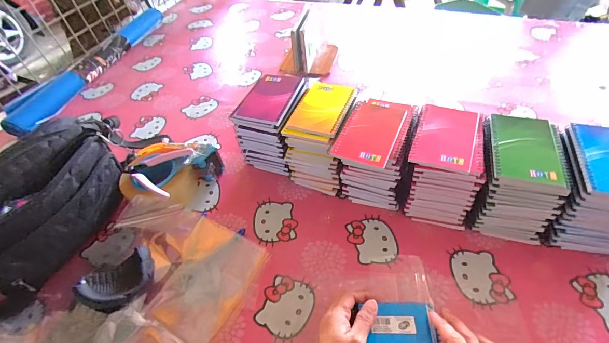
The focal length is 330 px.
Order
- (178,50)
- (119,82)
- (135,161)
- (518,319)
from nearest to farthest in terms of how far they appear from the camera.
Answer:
(518,319) < (135,161) < (119,82) < (178,50)

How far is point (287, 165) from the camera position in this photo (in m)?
0.60

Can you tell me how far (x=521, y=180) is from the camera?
0.43 meters

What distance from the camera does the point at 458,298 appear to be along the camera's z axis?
17.86 inches

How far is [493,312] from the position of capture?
43.9 cm

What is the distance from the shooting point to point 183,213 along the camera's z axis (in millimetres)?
585

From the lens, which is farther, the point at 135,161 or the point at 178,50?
the point at 178,50

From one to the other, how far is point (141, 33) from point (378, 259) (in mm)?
1019

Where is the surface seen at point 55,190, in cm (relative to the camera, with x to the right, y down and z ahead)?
(-34.9, 2.7, 46.2)

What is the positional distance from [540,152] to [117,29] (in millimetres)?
1194

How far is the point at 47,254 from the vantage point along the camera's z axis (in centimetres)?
47.7

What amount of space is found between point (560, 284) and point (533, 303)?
0.179 ft

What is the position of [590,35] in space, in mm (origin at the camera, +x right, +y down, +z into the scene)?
(771, -366, 887)

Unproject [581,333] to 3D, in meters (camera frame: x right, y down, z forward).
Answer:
(0.347, 0.203, 0.412)

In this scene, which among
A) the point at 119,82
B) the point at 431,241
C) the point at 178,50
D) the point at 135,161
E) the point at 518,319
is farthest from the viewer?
the point at 178,50

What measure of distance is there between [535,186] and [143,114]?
2.554ft

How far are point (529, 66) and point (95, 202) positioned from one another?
97.3 cm

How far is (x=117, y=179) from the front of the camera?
0.57 metres

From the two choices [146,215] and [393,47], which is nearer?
[146,215]

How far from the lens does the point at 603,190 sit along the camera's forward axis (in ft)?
1.34

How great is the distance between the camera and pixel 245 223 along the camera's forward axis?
0.56m

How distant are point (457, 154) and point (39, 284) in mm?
635

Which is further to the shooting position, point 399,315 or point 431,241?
point 431,241
